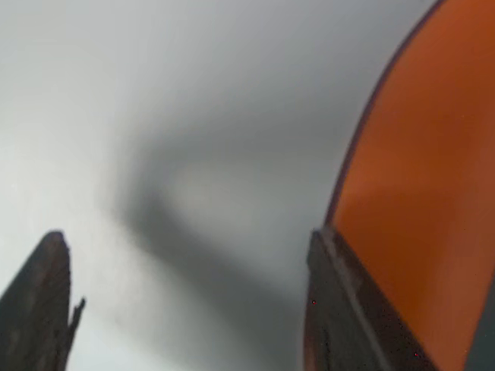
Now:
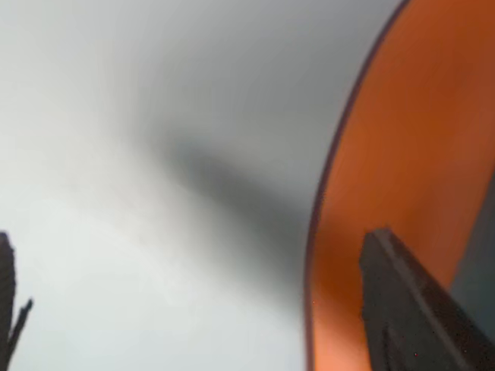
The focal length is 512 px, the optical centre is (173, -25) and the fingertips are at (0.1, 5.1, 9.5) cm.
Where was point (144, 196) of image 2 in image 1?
[118, 265]
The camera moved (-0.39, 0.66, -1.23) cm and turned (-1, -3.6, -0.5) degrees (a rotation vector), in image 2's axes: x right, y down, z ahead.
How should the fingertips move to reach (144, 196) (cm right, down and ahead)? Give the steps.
Same point in image 1: (118, 265)
Lens distortion: small
Without the rotation = (118, 265) rotated by (1, 3.6, 0.5) degrees = (148, 252)
Disparity in y = 252 - 196 = 56 px
Pixels from centre = 252 - (-25) = 277 px
Depth = (focal length × move down - pixels from centre × move ahead) / disparity = (512 × 0.66 - 277 × (-1.23)) / 56 = (337.92 - (-340.71)) / 56 = 678.63 / 56 = 12.1 cm
Right of the camera ≈ -0.7 cm
Down from the camera ≈ 4.9 cm
From the fingertips = (right, down, depth) - fingertips = (-0.7, 4.9, 12.1) - (0.1, 5.1, 9.5) = (-0.8, -0.2, 2.6) cm
Between the fingers? no
